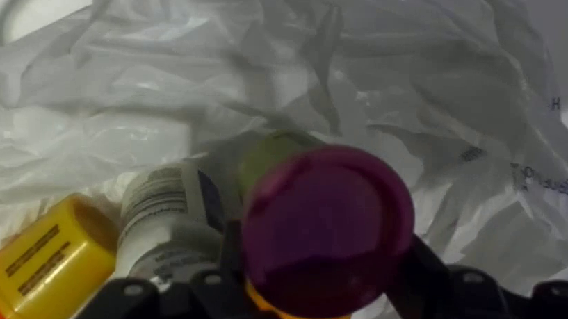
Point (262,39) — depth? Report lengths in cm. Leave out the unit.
17.2

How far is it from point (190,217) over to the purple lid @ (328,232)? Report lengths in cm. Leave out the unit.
6.3

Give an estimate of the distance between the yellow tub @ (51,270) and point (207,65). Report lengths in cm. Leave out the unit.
10.8

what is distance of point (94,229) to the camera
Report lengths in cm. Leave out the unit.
21.1

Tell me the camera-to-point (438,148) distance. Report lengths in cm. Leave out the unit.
25.7

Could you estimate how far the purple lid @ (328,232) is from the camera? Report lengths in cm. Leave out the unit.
15.2

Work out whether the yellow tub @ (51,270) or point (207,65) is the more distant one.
yellow tub @ (51,270)

